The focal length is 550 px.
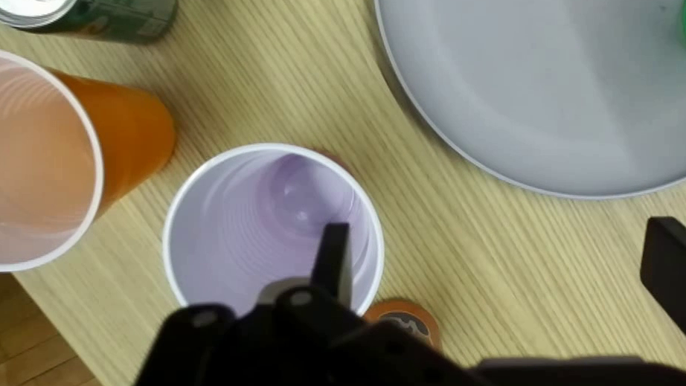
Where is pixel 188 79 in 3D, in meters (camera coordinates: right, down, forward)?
(-0.093, -0.069, 0.342)

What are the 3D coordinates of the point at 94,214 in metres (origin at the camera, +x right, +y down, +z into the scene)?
(-0.106, 0.009, 0.246)

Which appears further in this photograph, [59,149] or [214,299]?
[59,149]

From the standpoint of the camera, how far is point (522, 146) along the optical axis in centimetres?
32.6

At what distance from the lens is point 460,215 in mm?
342

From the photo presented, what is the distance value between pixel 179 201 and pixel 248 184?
0.231 ft

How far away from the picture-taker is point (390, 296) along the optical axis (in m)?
0.357

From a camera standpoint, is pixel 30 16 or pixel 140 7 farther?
pixel 140 7

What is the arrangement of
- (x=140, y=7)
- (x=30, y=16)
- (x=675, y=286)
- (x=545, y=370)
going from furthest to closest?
(x=140, y=7) > (x=30, y=16) > (x=675, y=286) > (x=545, y=370)

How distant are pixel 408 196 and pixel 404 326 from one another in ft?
0.261

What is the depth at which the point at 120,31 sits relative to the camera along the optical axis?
0.292 meters

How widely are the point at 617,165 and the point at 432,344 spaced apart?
6.26 inches

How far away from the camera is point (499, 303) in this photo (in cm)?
35.1

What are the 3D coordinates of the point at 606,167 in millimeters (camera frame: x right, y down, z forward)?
(163, -16, 324)

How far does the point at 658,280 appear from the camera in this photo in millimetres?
146

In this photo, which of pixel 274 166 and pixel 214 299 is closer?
pixel 214 299

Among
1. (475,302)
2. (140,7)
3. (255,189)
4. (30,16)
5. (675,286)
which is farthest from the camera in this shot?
(475,302)

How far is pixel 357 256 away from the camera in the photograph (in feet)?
0.898

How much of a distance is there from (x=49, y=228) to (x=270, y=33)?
0.158 metres

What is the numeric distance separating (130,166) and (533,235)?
0.779ft

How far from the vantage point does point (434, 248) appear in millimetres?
347

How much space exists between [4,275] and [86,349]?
3.056 ft

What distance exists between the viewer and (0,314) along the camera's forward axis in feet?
3.864
